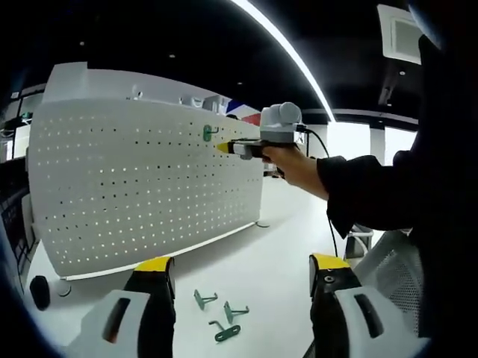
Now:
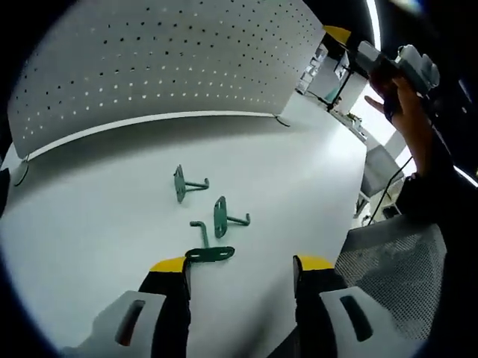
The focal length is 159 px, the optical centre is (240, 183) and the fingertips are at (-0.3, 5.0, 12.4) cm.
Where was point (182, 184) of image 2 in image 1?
[200, 300]
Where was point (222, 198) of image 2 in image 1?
[226, 302]
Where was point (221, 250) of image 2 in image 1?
[233, 329]
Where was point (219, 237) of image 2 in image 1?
[230, 323]
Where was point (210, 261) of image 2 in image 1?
[227, 338]
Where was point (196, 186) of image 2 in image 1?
[209, 299]
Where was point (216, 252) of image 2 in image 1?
[230, 331]
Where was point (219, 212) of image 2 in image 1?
[227, 310]
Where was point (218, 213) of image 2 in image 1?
[226, 310]
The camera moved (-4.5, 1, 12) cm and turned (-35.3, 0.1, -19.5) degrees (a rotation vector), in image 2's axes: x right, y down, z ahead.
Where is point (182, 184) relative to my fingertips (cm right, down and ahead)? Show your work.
Same point in image 1: (200, 300)
Lens distortion: too large to triangulate
Depth ≈ 15.9 cm
Right of the camera ≈ -6.1 cm
Down from the camera ≈ 0.1 cm
From the fingertips = (right, down, depth) − fingertips = (-6.1, 0.1, 15.9) − (-0.3, 5.0, 12.4) = (-5.8, -4.9, 3.5) cm
Would closing now pinch that exact spot? no
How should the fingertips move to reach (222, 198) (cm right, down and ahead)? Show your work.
Same point in image 1: (226, 302)
Lens distortion: too large to triangulate
Depth ≈ 16.5 cm
Right of the camera = (x − centre x) × depth ÷ focal length = (222 − 240) × 16.5 ÷ 159 = -1.9 cm
Down from the camera = (y − centre y) × depth ÷ focal length = (198 − 183) × 16.5 ÷ 159 = 1.6 cm
From the fingertips = (right, down, depth) − fingertips = (-1.9, 1.6, 16.5) − (-0.3, 5.0, 12.4) = (-1.6, -3.4, 4.1) cm
Would closing now pinch that exact spot? no
